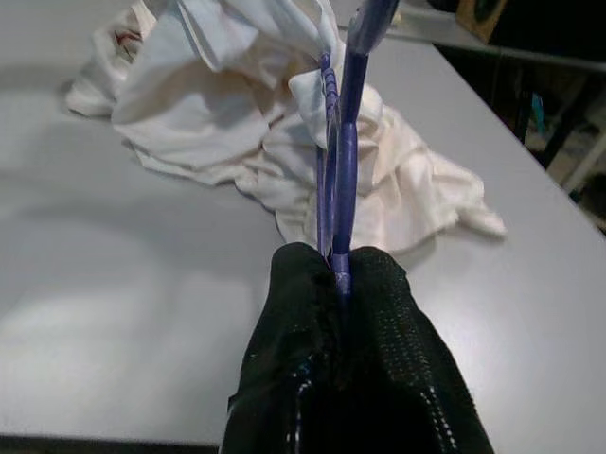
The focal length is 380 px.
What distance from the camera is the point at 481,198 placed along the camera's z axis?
0.277 m

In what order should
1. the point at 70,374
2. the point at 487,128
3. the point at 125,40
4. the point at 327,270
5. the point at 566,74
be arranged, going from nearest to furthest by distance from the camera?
the point at 327,270 < the point at 70,374 < the point at 125,40 < the point at 487,128 < the point at 566,74

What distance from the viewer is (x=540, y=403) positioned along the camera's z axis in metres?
0.188

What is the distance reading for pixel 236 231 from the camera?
24.3 cm

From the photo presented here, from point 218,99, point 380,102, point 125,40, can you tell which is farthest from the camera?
point 125,40

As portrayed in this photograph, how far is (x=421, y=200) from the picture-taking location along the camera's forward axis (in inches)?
9.78

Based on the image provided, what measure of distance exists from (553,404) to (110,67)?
15.70 inches

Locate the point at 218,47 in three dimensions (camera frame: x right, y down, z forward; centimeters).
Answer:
(-4.9, -10.3, 22.4)

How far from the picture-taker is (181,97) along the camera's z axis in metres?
0.282

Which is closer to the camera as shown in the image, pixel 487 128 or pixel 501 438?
pixel 501 438

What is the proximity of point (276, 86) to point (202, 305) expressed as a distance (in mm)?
157

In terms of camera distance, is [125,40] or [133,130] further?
[125,40]

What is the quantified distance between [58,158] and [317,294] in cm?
26.8

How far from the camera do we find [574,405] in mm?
189

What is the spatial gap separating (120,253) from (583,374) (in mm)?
259

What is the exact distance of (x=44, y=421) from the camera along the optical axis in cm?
14.9

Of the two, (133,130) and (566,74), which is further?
(566,74)

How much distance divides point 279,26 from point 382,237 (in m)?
0.140

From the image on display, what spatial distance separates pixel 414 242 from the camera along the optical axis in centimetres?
24.7

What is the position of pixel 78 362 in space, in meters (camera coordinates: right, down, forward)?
(-0.098, 0.060, 0.168)

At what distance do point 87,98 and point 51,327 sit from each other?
214 mm

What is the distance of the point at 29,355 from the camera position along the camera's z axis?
0.167 meters

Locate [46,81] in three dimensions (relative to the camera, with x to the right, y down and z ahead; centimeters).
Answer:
(-23.2, -13.0, 34.9)
